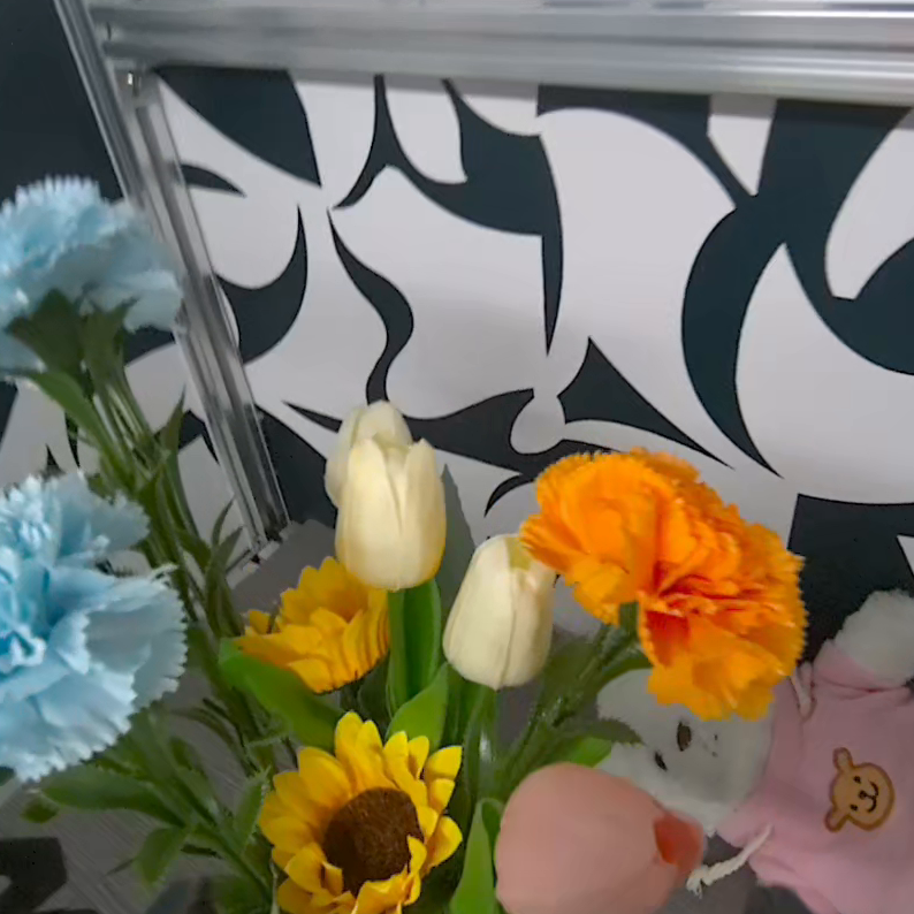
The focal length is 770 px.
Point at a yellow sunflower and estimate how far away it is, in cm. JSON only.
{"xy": [352, 821], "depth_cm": 24.5}
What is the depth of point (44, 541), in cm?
15.9
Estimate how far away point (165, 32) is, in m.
0.479
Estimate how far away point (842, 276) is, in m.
0.378
